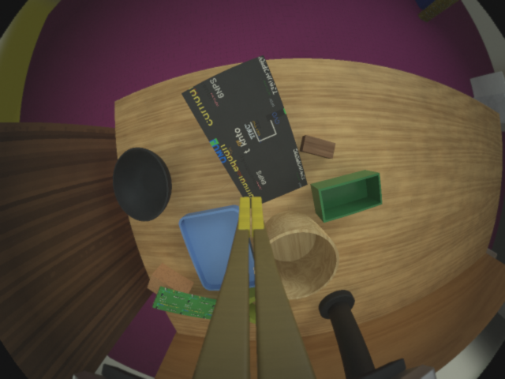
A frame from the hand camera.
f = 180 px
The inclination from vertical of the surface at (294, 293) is 3°.
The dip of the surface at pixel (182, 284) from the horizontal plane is 90°.
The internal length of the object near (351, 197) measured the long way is 105 millimeters.
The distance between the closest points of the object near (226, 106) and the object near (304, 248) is 27 millimeters.
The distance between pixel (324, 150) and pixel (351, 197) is 107 millimeters.
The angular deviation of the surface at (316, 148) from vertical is 90°.
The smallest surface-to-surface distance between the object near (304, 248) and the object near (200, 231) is 16 millimeters.
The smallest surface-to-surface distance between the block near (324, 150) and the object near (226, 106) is 7 millimeters.
